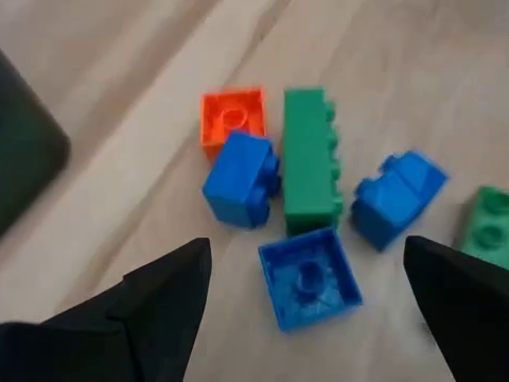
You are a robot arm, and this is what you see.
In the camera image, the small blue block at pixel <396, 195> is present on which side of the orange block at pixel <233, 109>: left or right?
right
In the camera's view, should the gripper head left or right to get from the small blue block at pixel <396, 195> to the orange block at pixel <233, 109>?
left
